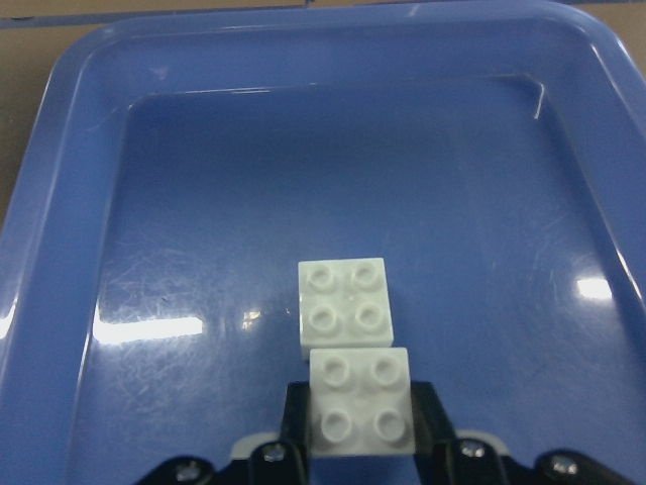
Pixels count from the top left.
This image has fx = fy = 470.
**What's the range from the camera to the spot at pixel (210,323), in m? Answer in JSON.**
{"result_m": 0.179}

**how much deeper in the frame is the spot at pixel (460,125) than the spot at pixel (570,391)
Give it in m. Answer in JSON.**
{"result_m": 0.065}

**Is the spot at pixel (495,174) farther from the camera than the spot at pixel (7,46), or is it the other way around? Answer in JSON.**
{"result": "spot at pixel (7,46)"}

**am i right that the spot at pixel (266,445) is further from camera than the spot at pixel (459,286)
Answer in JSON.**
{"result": false}

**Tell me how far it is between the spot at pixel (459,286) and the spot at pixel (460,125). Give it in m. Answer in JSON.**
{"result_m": 0.088}

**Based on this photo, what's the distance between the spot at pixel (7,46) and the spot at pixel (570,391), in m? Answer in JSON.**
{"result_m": 0.325}

